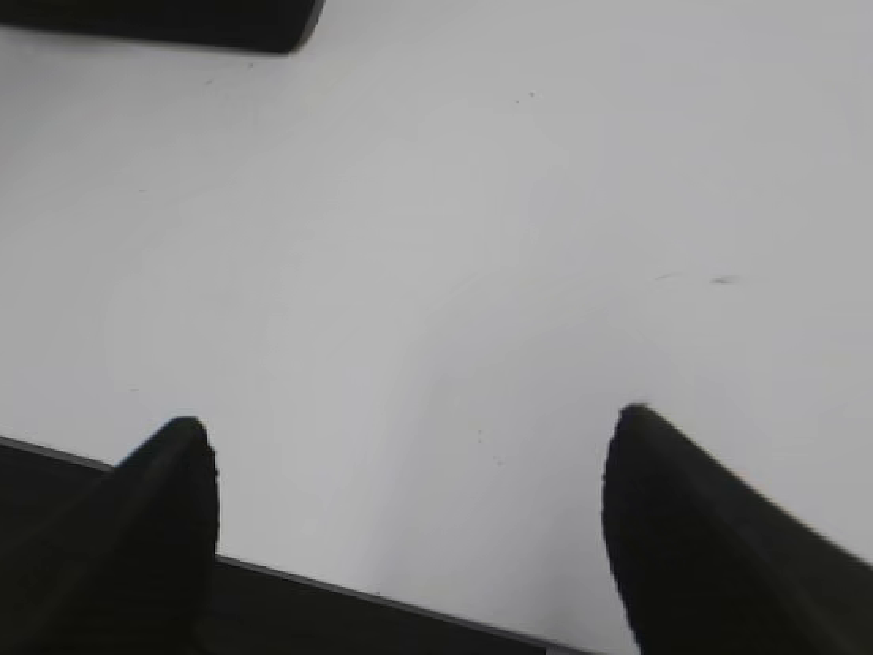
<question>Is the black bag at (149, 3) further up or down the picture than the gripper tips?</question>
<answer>Up.</answer>
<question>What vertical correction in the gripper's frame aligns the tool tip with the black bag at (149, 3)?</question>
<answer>50 millimeters up.</answer>
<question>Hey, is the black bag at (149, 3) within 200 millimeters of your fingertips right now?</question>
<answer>Nope.</answer>
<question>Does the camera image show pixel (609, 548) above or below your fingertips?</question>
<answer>Below.</answer>
